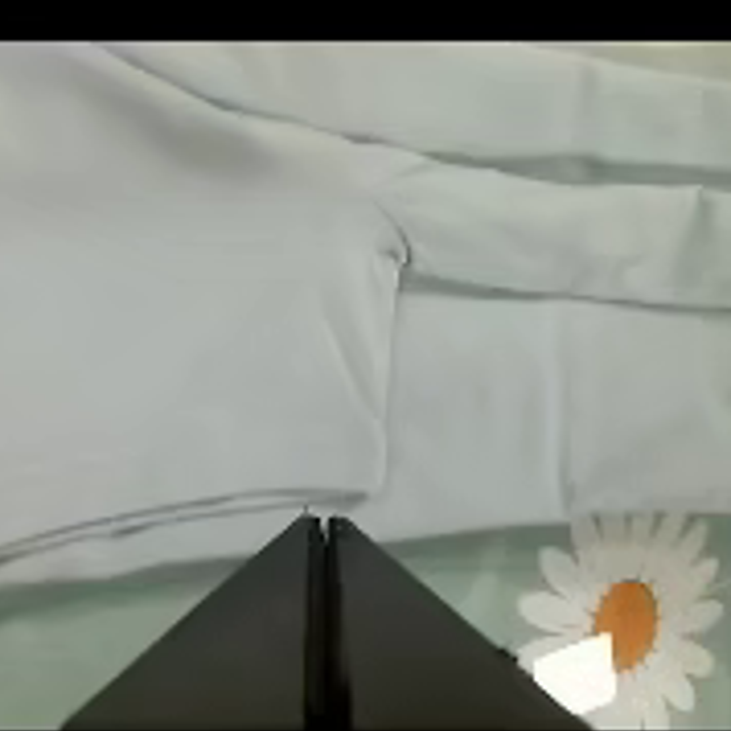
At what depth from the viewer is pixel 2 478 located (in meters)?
0.271

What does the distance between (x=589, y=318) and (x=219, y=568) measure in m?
0.182

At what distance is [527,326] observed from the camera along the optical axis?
1.237 feet

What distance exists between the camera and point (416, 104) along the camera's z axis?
34.3 centimetres

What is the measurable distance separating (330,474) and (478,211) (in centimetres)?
11.0

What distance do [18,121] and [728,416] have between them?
1.035 feet

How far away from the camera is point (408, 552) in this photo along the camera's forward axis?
34.7cm

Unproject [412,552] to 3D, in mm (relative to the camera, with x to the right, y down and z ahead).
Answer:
(17, 66, 348)

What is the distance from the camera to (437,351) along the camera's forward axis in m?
0.353

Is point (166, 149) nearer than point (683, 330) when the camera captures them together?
Yes

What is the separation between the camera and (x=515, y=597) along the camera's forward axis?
0.375m

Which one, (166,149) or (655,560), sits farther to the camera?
(655,560)

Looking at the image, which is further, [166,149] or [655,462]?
[655,462]

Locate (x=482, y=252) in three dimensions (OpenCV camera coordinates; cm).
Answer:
(4.2, -4.1, 36.1)

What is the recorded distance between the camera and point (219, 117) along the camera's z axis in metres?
0.302

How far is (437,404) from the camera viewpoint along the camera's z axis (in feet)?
1.159

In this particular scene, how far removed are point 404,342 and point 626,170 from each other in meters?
0.129

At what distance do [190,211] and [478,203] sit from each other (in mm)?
111

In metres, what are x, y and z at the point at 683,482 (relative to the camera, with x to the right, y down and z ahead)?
(0.135, 0.050, 0.420)

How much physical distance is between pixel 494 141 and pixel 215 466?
158 mm

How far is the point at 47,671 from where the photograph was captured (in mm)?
279
